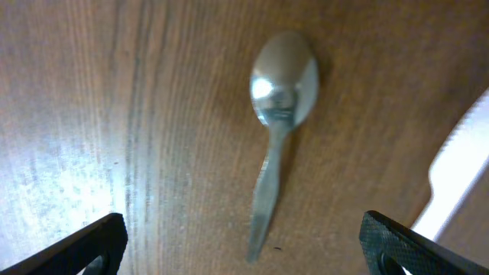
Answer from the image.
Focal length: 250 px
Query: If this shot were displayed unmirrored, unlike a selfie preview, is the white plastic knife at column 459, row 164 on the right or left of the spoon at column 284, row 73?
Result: right
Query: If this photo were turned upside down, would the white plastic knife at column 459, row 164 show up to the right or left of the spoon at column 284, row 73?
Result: left
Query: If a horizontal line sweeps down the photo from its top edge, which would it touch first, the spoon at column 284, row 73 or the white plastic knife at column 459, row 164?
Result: the spoon
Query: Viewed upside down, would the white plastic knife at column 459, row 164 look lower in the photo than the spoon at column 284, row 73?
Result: no
